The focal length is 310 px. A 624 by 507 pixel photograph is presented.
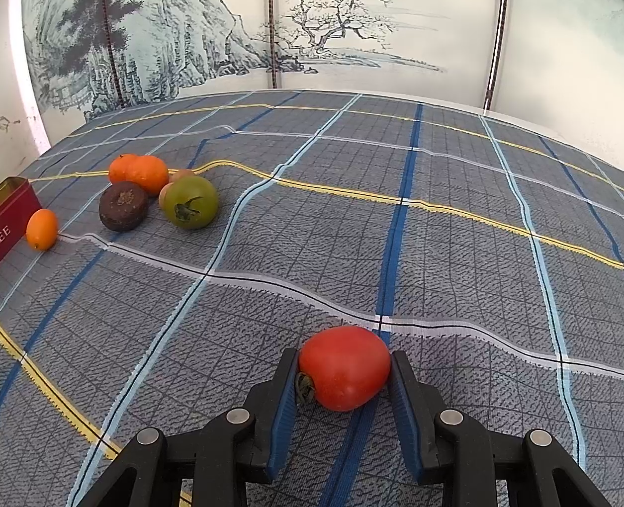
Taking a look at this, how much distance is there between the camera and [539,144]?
34.9 centimetres

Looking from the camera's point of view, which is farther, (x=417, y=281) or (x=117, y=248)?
(x=117, y=248)

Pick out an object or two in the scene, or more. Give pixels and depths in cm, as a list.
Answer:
- red tomato (345, 368): 10.0 cm
- counter (491, 266): 16.7 cm

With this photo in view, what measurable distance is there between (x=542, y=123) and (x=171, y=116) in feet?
2.54

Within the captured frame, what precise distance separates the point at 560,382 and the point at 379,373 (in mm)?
100

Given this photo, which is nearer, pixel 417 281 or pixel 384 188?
pixel 417 281

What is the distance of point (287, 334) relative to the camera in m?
0.14

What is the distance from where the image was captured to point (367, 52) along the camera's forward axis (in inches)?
22.08

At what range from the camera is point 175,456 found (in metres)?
0.06

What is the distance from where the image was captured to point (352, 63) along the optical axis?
586 millimetres

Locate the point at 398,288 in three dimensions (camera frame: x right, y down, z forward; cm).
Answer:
(4.6, 1.8, 15.8)

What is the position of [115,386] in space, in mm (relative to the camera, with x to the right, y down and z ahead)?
(-101, 63, 120)

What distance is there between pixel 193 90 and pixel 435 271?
80.0cm

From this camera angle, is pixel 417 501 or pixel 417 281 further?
pixel 417 281

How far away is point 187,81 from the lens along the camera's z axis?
0.68 m

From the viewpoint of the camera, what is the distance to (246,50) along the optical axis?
0.62m

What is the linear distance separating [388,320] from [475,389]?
0.05 m

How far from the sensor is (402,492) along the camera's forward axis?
8.3cm
